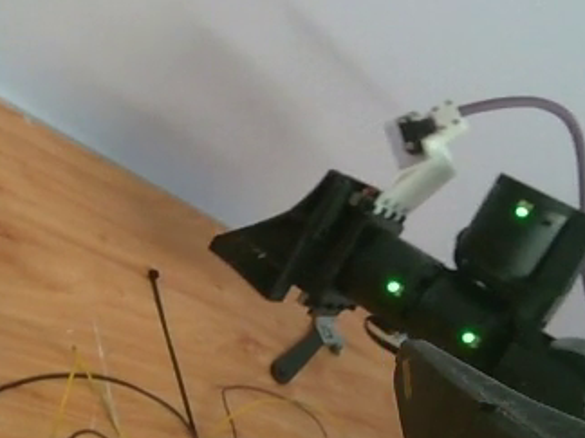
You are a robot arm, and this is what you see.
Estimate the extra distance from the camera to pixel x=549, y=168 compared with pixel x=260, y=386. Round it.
Pixel x=549, y=168 is farther by 24 centimetres.
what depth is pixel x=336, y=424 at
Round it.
Roughly 74 centimetres.
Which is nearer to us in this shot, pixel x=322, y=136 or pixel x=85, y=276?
Pixel x=85, y=276.
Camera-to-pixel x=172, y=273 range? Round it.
The depth is 65 centimetres.
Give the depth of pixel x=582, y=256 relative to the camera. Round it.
Somewhere near 43 centimetres.
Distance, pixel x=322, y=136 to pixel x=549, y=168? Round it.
Close to 32 centimetres.
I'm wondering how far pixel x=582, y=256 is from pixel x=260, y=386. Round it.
Just about 33 centimetres.
